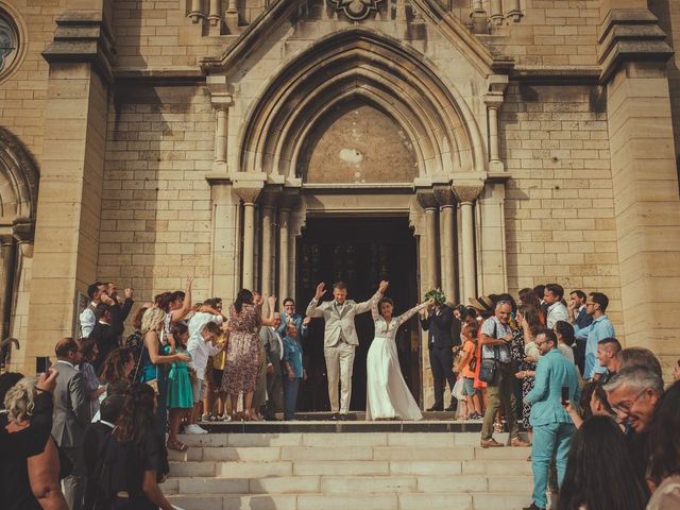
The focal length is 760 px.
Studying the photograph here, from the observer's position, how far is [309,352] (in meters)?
17.3

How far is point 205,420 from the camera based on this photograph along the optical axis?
11031 millimetres

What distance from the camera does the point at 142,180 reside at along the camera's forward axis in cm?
1470

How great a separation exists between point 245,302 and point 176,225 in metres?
4.49

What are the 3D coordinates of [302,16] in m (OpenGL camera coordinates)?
(-0.76, 4.78, -15.13)

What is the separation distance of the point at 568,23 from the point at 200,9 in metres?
7.45

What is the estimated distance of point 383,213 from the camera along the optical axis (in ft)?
49.9

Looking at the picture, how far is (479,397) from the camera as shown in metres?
11.2

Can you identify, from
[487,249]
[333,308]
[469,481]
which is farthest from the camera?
[487,249]

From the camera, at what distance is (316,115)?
15266 mm

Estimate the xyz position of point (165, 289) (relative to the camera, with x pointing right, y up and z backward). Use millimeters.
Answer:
(-3296, -651, -14242)

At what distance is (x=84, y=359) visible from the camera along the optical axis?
8.20 m

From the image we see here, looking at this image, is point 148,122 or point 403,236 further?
point 403,236

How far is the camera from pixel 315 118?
50.0 feet

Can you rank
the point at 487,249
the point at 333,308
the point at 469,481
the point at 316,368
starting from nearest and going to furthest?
1. the point at 469,481
2. the point at 333,308
3. the point at 487,249
4. the point at 316,368

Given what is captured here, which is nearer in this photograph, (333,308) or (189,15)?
(333,308)

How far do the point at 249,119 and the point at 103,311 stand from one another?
240 inches

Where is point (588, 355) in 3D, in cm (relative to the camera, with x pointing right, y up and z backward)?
(336, -136, -1023)

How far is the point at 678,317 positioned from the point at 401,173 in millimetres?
5822

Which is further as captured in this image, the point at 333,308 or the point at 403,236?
the point at 403,236

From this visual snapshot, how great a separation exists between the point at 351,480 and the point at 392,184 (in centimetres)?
781

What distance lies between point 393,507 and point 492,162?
8.23 metres

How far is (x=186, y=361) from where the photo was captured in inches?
362
